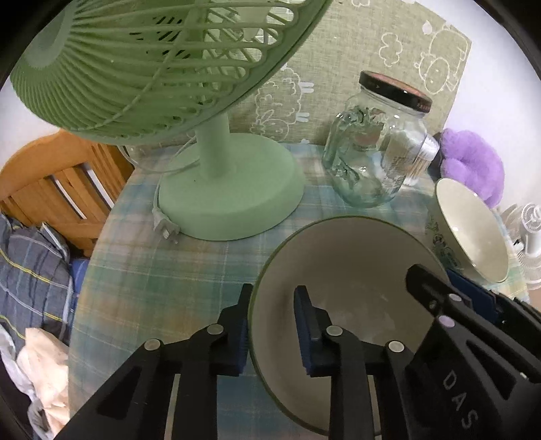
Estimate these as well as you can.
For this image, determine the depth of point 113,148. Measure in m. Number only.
0.245

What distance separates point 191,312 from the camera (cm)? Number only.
15.0

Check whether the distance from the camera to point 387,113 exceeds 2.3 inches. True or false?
true

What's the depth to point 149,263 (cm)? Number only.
17.1

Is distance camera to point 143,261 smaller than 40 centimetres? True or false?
true

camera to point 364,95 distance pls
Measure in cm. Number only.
13.7

